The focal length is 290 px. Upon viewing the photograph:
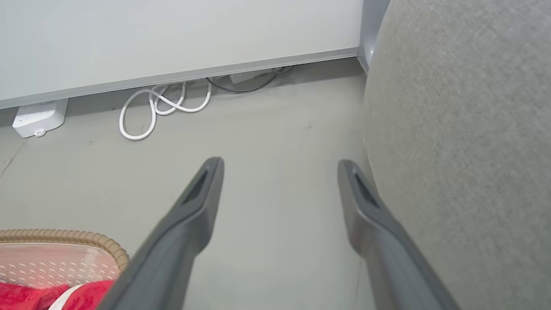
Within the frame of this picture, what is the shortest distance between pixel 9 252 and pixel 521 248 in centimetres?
41.0

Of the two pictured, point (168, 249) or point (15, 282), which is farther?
point (15, 282)

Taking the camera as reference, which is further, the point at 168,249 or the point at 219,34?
the point at 219,34

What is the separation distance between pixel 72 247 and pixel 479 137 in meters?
0.332

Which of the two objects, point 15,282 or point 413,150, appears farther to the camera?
point 15,282

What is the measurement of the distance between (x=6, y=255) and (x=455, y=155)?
1.347 ft

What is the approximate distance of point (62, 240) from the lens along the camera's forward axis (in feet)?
0.862

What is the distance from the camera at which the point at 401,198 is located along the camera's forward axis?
225mm

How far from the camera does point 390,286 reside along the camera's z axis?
0.062 metres

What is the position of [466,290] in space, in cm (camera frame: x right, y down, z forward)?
(9.7, 6.9, 14.0)

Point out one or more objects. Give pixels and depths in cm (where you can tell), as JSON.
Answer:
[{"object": "seat", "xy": [526, 149], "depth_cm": 10.7}, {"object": "power strip", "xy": [40, 116], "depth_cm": 60.3}, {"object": "looped white cord", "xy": [161, 105]}]

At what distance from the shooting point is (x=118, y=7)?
0.458m

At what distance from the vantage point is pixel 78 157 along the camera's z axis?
0.553 metres

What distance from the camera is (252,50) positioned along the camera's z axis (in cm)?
53.4

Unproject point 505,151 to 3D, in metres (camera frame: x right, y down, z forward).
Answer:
(0.097, -0.001, 0.116)

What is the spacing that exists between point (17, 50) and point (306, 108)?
0.534 m

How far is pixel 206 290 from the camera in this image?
1.207ft

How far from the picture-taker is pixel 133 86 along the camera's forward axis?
1.876 feet
